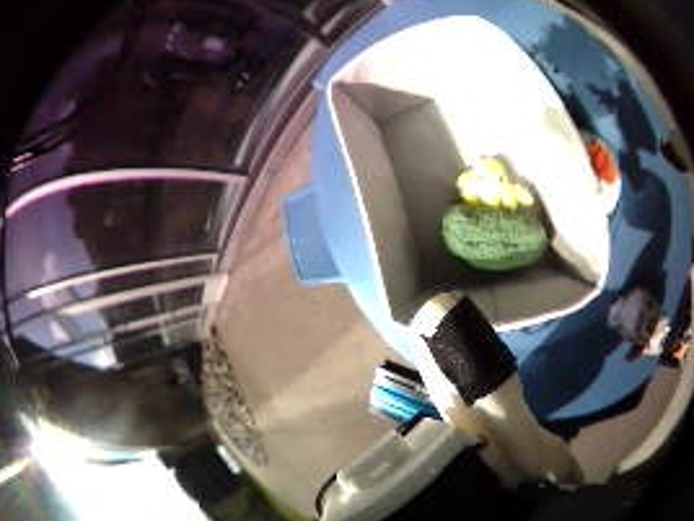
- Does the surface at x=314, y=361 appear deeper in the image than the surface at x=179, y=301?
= No.
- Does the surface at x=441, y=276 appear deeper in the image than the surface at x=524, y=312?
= Yes.
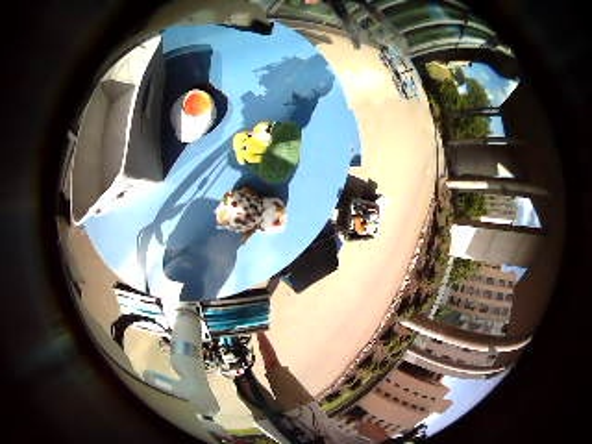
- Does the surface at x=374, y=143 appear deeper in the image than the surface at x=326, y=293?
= Yes.
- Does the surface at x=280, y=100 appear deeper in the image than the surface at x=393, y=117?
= No.
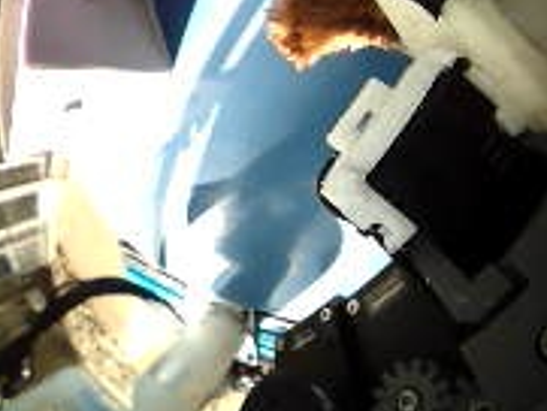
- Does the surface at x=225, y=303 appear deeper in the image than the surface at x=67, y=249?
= No.
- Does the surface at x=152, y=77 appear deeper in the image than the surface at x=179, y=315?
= No.
